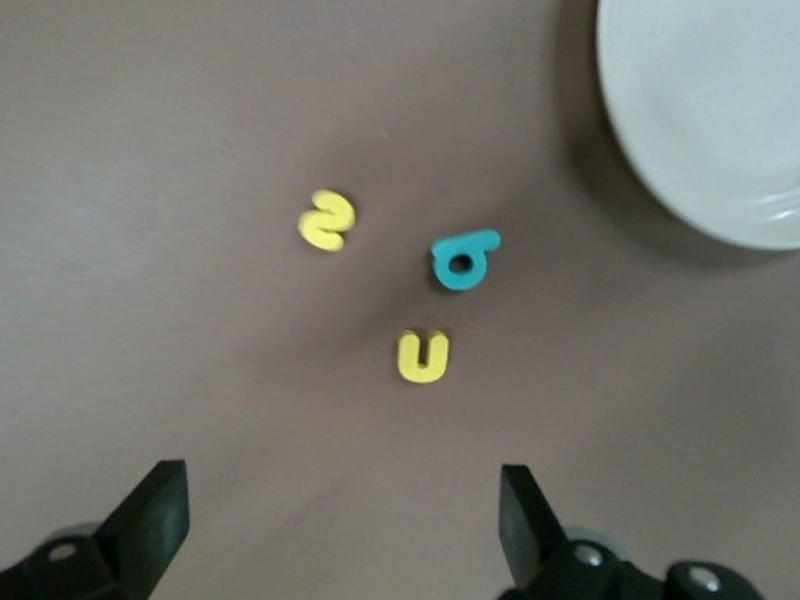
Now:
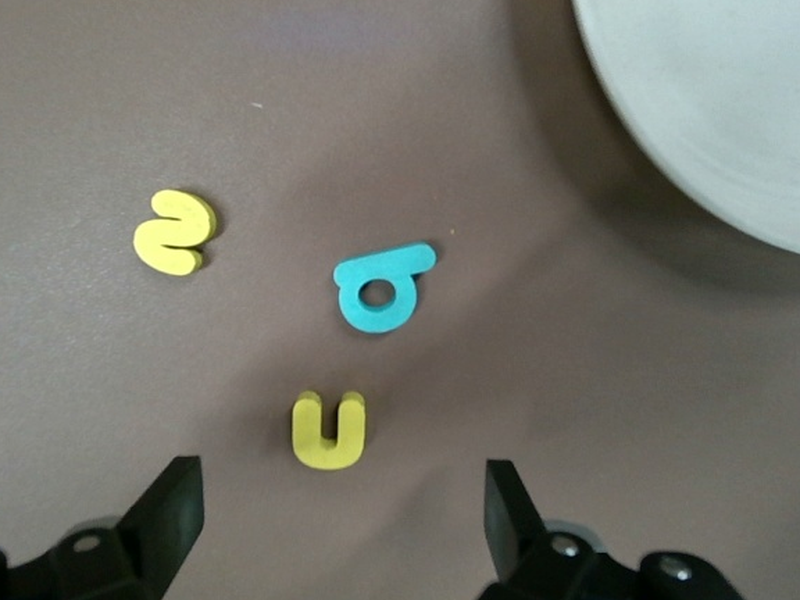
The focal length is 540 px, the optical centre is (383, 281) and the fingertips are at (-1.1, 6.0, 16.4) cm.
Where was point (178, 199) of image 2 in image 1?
[331, 197]
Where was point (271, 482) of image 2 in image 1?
[382, 392]
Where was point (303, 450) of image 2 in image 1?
[405, 369]
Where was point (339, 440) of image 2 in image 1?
[430, 363]
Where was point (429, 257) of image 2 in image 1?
[496, 239]
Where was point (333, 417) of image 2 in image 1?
[426, 347]
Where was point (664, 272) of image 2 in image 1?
[646, 252]
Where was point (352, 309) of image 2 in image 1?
[443, 273]
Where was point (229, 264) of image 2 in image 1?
[361, 241]
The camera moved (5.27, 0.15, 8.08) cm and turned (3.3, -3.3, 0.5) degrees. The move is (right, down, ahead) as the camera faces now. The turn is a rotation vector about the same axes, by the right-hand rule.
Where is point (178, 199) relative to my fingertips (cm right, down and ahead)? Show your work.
Match in image 1: (331, 197)
Lens distortion: small
Corrected for the turn = (331, 197) rotated by (-3.3, 3.3, -0.5) degrees = (362, 229)
Disparity in x = 362 − 178 = 184 px
Pixels from centre = 362 − 383 = -21 px
Depth = (focal length × move right − pixels from centre × move ahead) / disparity = (540 × 5.27 − (-21) × 8.08) / 184 = (2845.8 − (-169.68)) / 184 = 3015.48 / 184 = 16.4 cm
Right of the camera = (x − centre x) × depth / focal length = (178 − 383) × 16.4 / 540 = -6.2 cm
Down from the camera = (y − centre y) × depth / focal length = (199 − 281) × 16.4 / 540 = -2.5 cm
From the fingertips = (right, down, depth) − fingertips = (-6.2, -2.5, 16.4) − (-1.1, 6.0, 16.4) = (-5.1, -8.5, 0.0) cm
Between the fingers? no
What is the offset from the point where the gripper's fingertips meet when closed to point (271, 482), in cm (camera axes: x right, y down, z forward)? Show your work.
Match in image 1: (382, 392)
Lens distortion: small
Corrected for the turn = (382, 392) rotated by (-3.3, 3.3, -0.5) degrees = (414, 425)
Disparity in x = 414 − 271 = 143 px
Pixels from centre = 414 − 383 = 31 px
Depth = (focal length × move right − pixels from centre × move ahead) / disparity = (540 × 5.27 − 31 × 8.08) / 143 = (2845.8 − 250.48) / 143 = 2595.32 / 143 = 18.1 cm
Right of the camera = (x − centre x) × depth / focal length = (271 − 383) × 18.1 / 540 = -3.8 cm
Down from the camera = (y − centre y) × depth / focal length = (482 − 281) × 18.1 / 540 = 6.7 cm
From the fingertips = (right, down, depth) − fingertips = (-3.8, 6.7, 18.1) − (-1.1, 6.0, 16.4) = (-2.7, 0.7, 1.7) cm
Between the fingers? no
